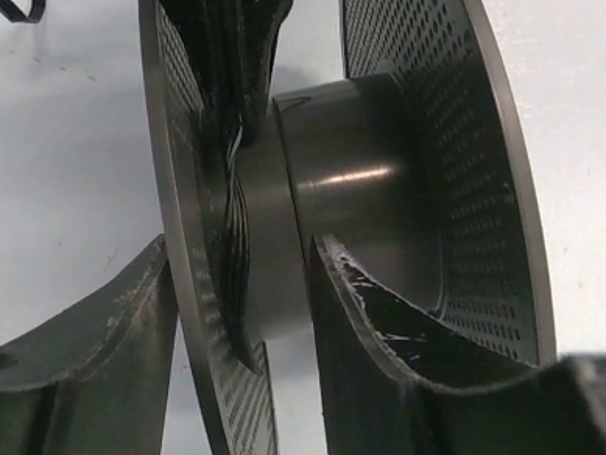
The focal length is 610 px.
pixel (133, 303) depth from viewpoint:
3.9 in
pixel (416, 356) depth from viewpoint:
3.2 in
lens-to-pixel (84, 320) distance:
3.6 in
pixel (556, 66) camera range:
12.3 in
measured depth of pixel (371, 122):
7.2 in
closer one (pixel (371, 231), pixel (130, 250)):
pixel (371, 231)
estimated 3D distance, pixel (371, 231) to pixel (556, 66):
7.5 in
